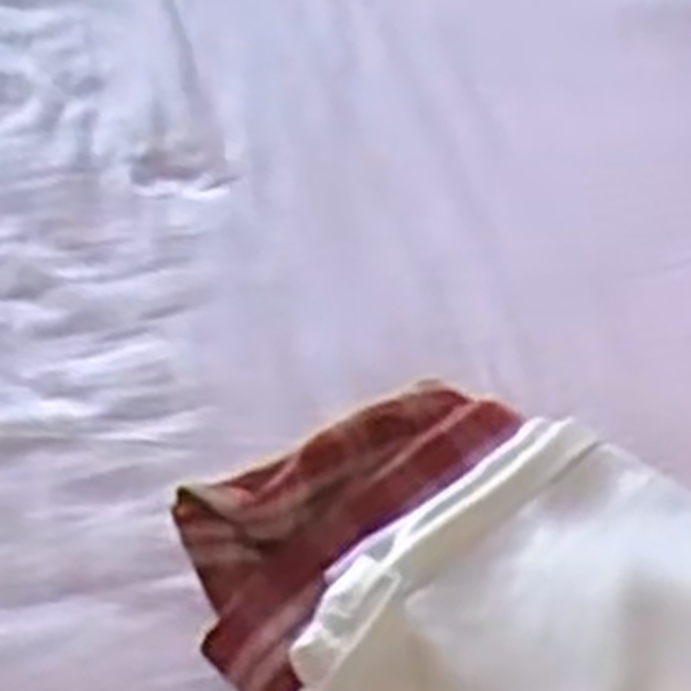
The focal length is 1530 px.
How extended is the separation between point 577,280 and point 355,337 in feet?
0.35

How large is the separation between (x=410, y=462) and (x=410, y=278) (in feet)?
0.46

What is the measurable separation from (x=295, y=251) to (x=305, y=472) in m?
0.18

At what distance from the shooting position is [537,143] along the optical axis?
77.3 cm

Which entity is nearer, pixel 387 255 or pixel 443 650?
pixel 443 650

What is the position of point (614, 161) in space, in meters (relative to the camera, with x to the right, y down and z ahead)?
(0.136, -0.093, 0.767)

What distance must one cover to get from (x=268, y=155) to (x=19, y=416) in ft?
0.65

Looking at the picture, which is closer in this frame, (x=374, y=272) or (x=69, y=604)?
(x=69, y=604)

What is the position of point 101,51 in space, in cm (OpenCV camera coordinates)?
(-12.8, -15.5, 81.6)

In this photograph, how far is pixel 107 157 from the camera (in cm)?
76.1

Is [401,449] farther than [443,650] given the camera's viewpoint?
Yes

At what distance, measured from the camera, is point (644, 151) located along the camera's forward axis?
0.77m

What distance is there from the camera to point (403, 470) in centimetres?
57.2

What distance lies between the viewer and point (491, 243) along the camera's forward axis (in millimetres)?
714

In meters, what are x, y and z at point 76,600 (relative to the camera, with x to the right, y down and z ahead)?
(-0.096, 0.091, 0.565)

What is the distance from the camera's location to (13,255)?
71.2 cm

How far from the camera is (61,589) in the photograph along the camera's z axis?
56.7cm

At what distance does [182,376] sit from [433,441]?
0.12m

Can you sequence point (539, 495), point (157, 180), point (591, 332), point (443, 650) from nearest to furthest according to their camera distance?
point (443, 650), point (539, 495), point (591, 332), point (157, 180)

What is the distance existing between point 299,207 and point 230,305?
0.257 ft

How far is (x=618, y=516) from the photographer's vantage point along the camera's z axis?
1.823 ft

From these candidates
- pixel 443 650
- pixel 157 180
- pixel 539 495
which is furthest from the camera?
pixel 157 180

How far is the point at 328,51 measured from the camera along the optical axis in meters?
0.82
